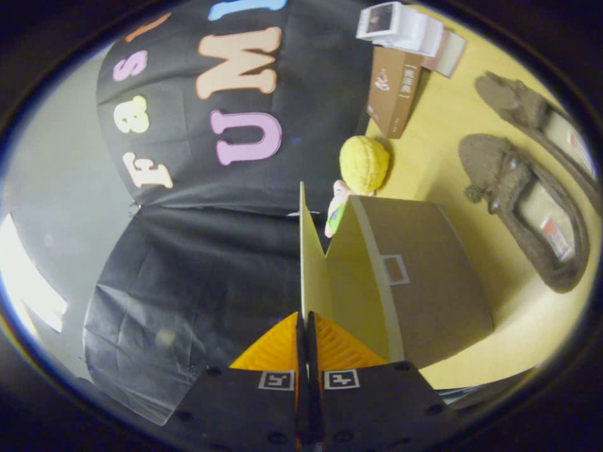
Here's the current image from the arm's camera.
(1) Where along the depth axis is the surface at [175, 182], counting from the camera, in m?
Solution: 1.044 m
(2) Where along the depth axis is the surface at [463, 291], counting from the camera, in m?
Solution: 0.178 m
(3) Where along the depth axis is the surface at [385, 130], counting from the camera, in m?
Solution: 0.419 m
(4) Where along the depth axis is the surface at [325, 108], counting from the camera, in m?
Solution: 0.713 m
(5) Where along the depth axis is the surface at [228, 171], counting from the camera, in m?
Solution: 1.004 m
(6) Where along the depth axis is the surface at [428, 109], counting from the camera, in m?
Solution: 0.296 m
